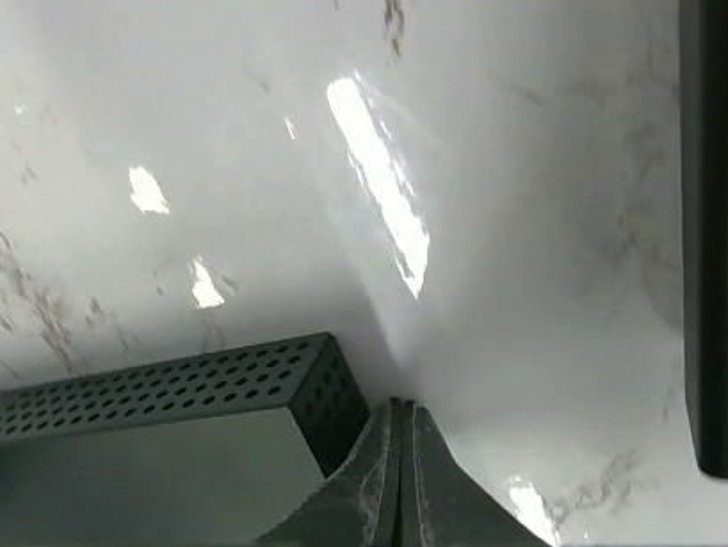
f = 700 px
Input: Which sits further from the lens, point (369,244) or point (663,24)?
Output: point (369,244)
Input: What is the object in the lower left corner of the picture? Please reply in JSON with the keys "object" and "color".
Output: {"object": "box-like item with rows of round holes", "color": "dark gray"}
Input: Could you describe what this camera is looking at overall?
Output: The view shows a glossy, pale surface with brownish marble-like veining and several bright light reflections. A dark box-like object with rows of round holes sits at the lower left, and part of a black object runs along the right edge. The dark tips of the gripper poke in at the bottom center.
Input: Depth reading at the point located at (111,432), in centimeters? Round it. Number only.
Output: 14
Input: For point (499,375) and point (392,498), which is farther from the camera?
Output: point (499,375)
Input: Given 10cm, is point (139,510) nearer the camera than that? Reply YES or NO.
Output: NO
